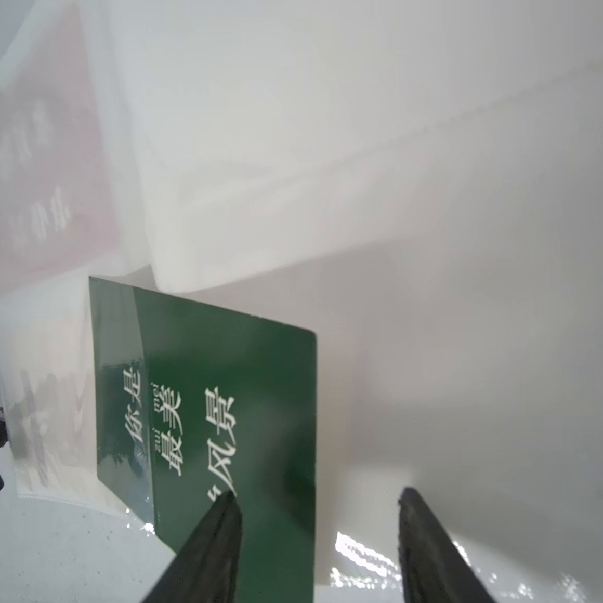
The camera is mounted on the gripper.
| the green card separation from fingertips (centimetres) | 5.7 |
